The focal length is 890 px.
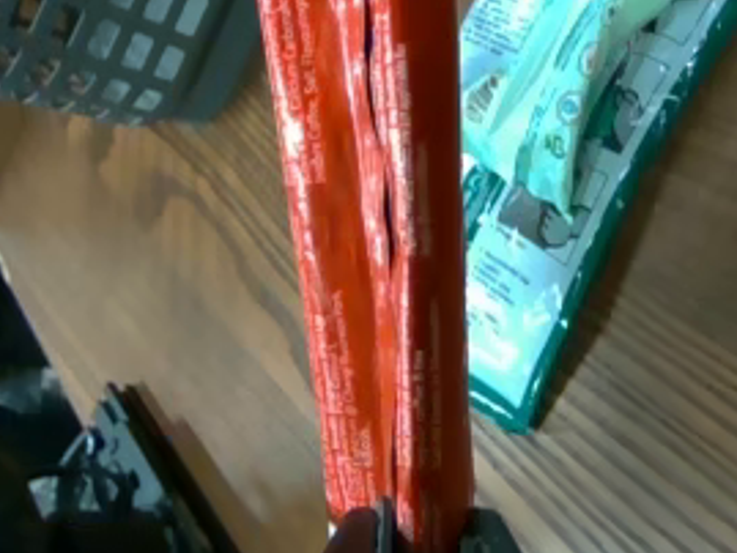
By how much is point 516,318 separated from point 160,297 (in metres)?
0.318

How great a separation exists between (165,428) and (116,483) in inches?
1.90

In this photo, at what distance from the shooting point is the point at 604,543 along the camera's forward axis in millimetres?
322

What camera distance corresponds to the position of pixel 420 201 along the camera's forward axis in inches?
3.03

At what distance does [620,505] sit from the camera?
319 mm

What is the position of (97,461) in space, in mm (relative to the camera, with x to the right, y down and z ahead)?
(-164, 112, 561)

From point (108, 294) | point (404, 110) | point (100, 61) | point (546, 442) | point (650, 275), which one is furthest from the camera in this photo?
point (108, 294)

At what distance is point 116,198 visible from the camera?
0.690 metres

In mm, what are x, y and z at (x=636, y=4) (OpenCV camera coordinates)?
(97, -98, 309)

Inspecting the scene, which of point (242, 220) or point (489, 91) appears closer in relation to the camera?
point (489, 91)

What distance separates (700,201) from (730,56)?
56 mm

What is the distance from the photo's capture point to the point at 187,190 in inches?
24.06

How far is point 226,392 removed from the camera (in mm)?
526

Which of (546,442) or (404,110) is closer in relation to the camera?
(404,110)

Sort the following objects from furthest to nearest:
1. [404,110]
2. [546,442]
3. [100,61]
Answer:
1. [100,61]
2. [546,442]
3. [404,110]

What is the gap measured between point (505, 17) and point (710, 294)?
161 millimetres

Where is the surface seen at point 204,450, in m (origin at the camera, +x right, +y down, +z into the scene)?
(-0.094, 0.100, 0.531)

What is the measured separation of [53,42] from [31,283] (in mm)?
328

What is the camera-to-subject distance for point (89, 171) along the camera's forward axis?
74.2 centimetres

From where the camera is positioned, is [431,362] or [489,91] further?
[489,91]

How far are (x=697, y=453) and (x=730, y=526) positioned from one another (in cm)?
2.6

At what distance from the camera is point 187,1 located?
0.535 meters

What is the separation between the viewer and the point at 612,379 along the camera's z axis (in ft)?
1.088
